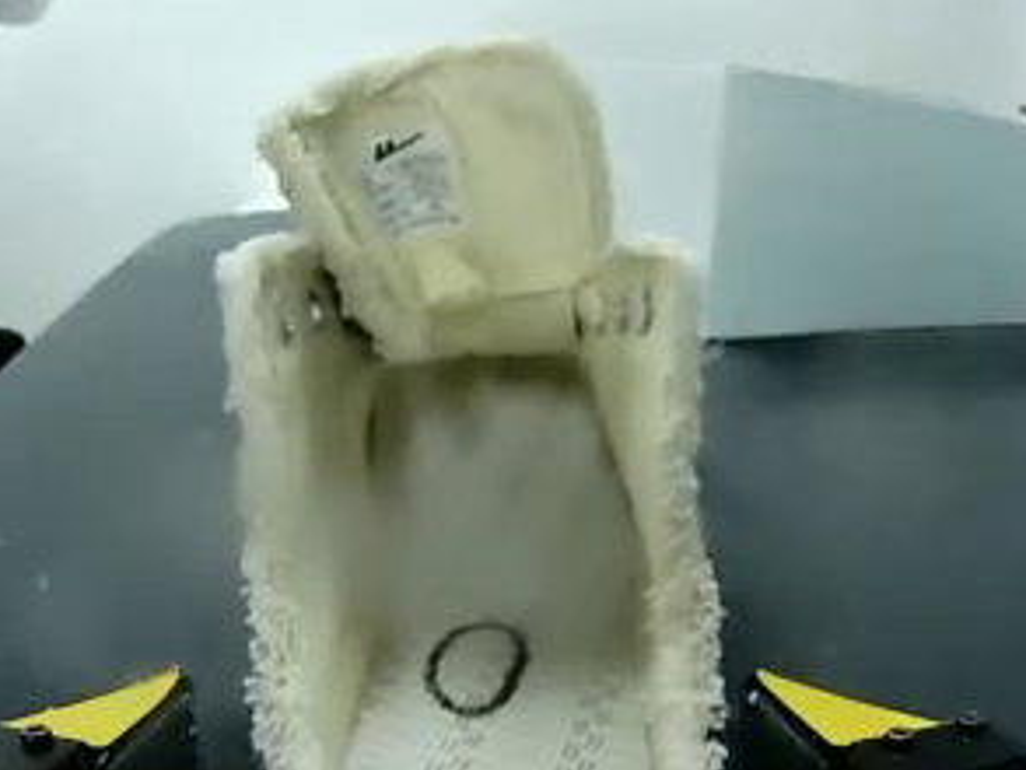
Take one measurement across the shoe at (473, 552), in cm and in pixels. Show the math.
Physical size ≈ 7.4 cm
Edges: (244, 569), (702, 537)
Size in the image = √((702 − 244)² + (569 − 537)²) = 459 px
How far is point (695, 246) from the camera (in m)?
0.365
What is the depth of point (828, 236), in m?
0.352
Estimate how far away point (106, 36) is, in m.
1.085
